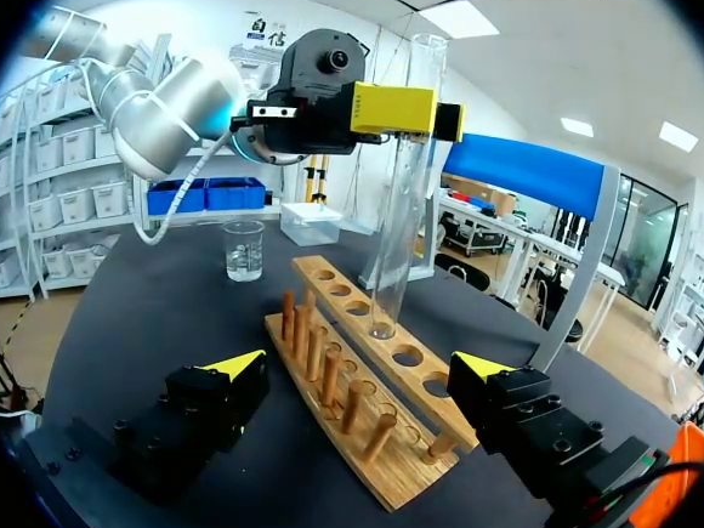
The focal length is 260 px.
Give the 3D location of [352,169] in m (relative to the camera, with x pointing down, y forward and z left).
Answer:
(-1.003, 2.587, -0.002)

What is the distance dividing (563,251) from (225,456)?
1853 mm

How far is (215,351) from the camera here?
9.25 inches

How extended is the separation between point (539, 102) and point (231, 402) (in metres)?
4.612

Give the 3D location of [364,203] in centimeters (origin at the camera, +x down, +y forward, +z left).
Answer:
(-69.0, 285.6, -14.2)

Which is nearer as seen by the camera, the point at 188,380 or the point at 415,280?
the point at 188,380

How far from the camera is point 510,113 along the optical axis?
3585mm

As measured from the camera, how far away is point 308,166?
177.5 cm

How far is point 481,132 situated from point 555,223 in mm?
2641

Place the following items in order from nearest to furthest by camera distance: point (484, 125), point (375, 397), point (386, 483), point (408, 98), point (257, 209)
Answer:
point (408, 98)
point (386, 483)
point (375, 397)
point (257, 209)
point (484, 125)

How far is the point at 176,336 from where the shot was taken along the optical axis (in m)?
0.237

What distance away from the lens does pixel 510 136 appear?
394.1 cm

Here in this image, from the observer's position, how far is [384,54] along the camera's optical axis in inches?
83.48

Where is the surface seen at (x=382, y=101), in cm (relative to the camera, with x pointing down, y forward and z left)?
(-7.5, 10.1, -1.4)

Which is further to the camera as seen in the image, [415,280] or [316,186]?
[316,186]

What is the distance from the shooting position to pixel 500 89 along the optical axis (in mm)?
2725

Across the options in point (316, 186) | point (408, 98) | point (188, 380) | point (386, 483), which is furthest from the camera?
point (316, 186)

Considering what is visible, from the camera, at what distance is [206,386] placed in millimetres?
65

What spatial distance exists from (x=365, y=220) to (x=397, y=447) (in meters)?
2.884

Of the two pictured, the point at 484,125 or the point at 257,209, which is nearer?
the point at 257,209

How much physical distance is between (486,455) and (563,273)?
3.170 meters

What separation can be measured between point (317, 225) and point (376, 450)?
463 millimetres

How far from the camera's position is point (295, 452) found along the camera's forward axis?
15.4cm
